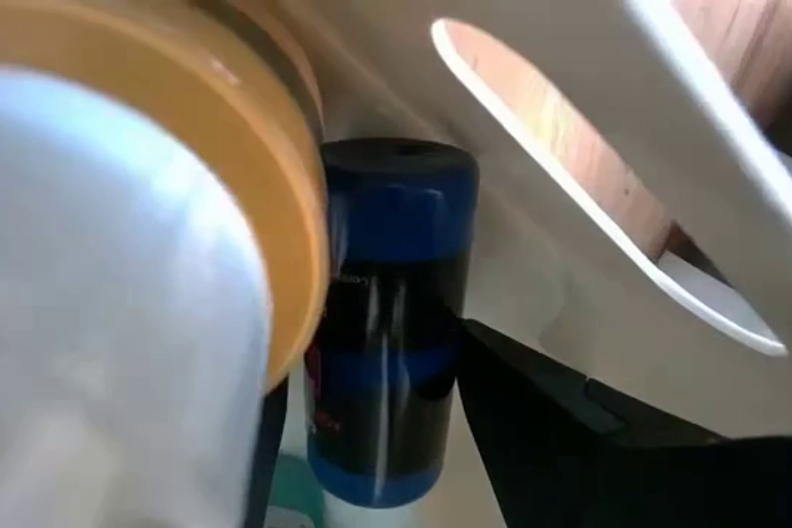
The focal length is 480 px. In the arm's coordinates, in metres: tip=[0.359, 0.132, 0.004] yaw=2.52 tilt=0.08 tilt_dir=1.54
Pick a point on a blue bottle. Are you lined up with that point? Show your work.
Blue bottle: pixel (382, 318)
Going straight down, the gripper lands at: (382, 341)
Error right in the image ≈ -0.003 m
Error up in the image ≈ 0.018 m
Image right, in the arm's axes = (cos(yaw), sin(yaw)) = (cos(2.52), sin(2.52)) = (-0.813, 0.582)
Image up, in the arm's axes = (-sin(yaw), cos(yaw)) = (-0.582, -0.813)
Move = error right × image right + error up × image up = -0.003 × (-0.813, 0.582) + 0.018 × (-0.582, -0.813) = (-0.008, -0.016) m
Goal = tip + move = (0.359, 0.132) + (-0.008, -0.016) = (0.351, 0.116) m
Length of the move = √((-0.008)² + (-0.016)²) = 0.018 m
Lined up (within 0.02 m)? 0.018 < 0.02, so yes
